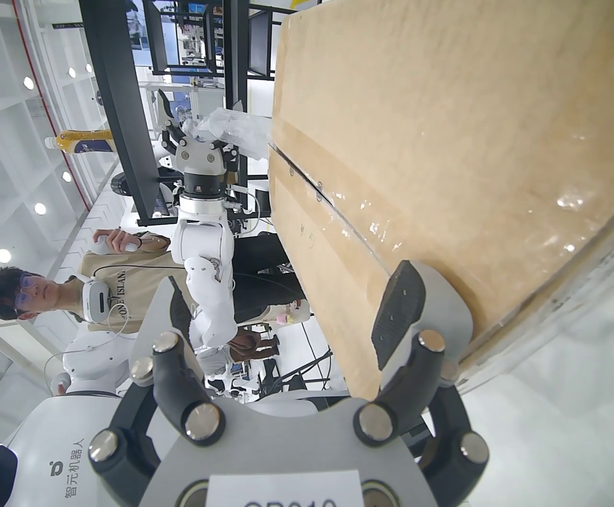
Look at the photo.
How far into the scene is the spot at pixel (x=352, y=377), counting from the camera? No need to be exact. I'd estimate 19 centimetres.
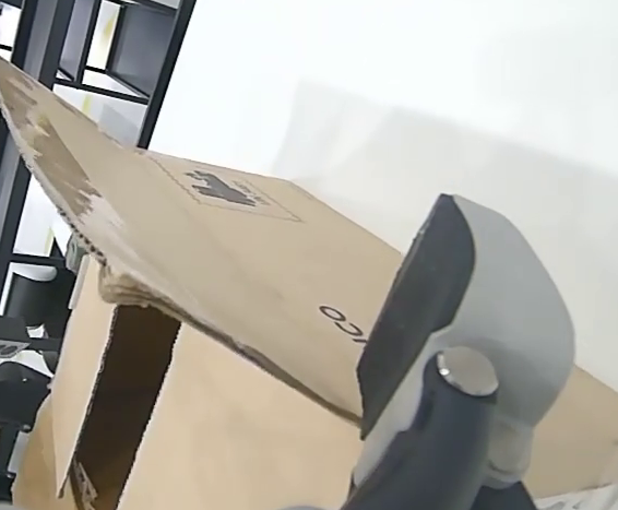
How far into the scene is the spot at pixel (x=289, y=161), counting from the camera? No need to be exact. I'd estimate 47 centimetres.
